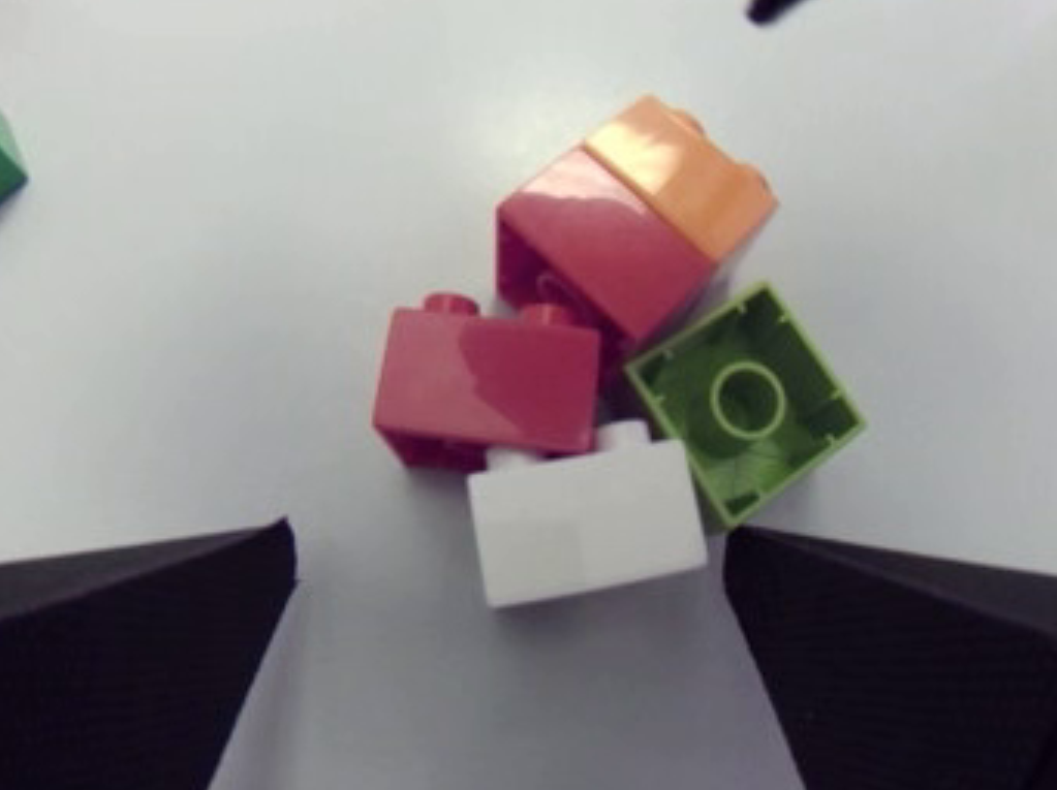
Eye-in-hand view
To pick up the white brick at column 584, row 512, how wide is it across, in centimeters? about 1.9 cm
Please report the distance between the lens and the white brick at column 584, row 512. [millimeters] about 96 mm
